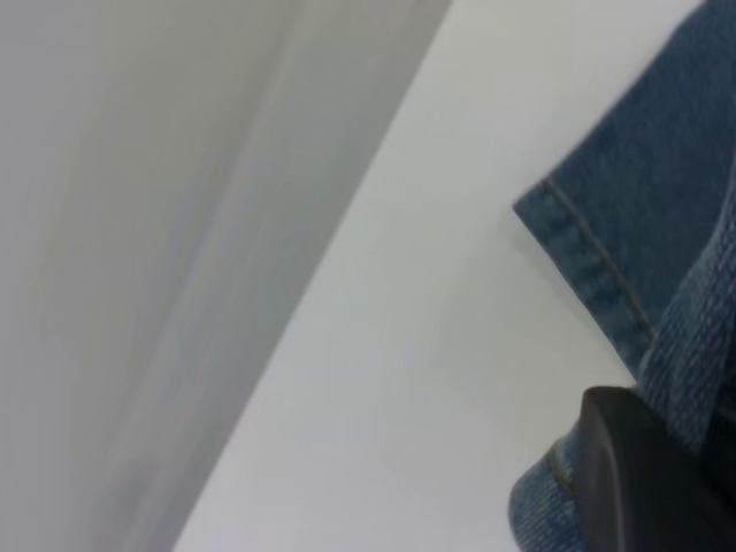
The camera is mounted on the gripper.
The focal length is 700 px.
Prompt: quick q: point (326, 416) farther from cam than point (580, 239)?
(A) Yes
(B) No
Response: A

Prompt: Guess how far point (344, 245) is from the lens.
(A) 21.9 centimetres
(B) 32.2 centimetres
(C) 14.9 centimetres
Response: B

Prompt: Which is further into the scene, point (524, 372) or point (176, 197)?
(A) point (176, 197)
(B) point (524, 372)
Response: A

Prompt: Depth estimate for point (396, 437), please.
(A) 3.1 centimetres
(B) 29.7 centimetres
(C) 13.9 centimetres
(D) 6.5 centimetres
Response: B

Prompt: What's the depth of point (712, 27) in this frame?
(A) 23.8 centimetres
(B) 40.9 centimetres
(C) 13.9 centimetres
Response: A

